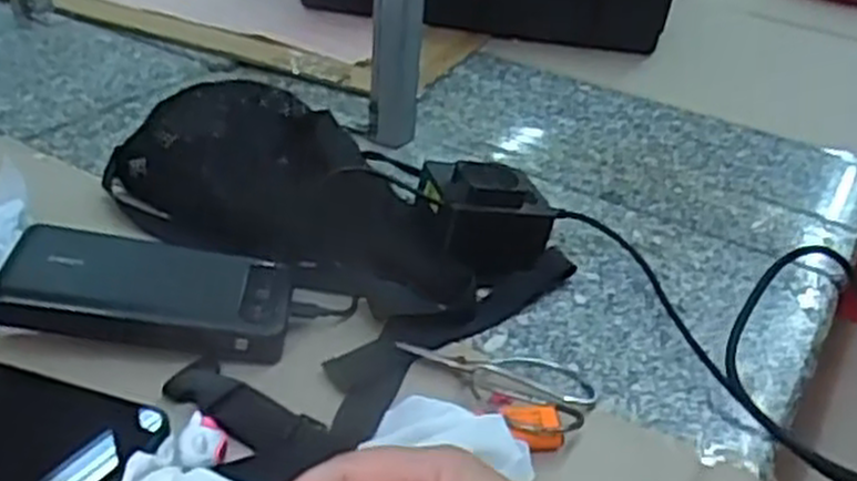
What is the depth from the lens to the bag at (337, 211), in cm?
59.3
